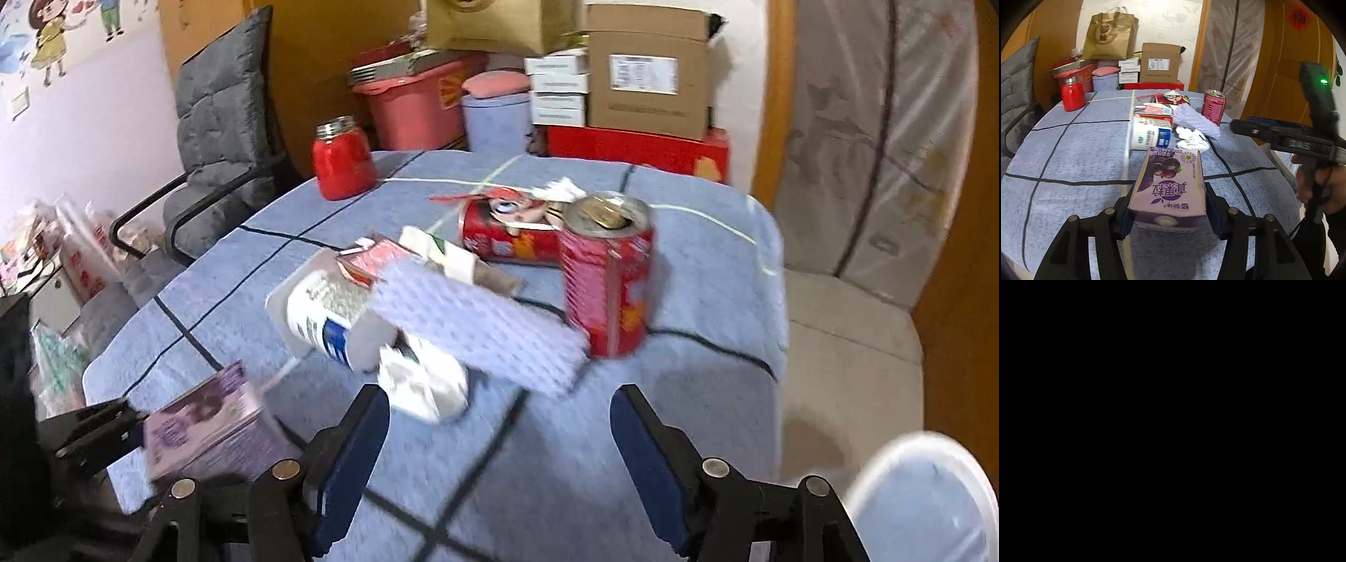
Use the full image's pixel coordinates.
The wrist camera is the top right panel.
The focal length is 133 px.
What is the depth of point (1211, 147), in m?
0.246
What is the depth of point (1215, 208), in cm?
7.6
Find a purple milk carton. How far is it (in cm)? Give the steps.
Pixel: (1169, 185)
Edges: (1134, 185), (1205, 193)
Span in the image = sqrt((1205 - 1134)^2 + (193 - 185)^2) = 71 px
Actual span: about 5.2 cm
Distance = focal length * actual span / span in the image = 133 * 5.2 / 71 = 9.7 cm
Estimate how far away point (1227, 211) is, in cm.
7.0
